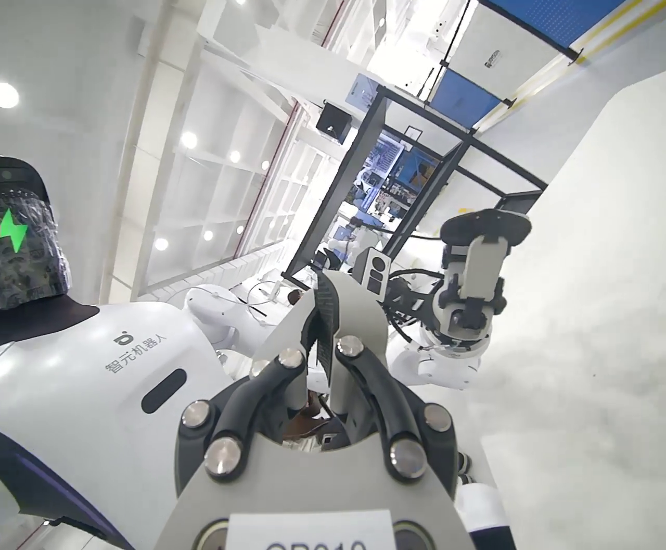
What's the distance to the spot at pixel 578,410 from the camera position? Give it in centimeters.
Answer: 23.4 centimeters.
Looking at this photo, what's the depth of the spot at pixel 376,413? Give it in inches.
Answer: Around 2.7 inches.
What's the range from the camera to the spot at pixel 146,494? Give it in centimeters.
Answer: 24.3 centimeters from the camera.
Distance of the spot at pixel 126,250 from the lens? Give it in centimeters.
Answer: It's 304.0 centimeters away.
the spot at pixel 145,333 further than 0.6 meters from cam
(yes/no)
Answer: no
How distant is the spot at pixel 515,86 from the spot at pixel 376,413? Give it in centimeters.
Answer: Roughly 358.4 centimeters in a straight line.
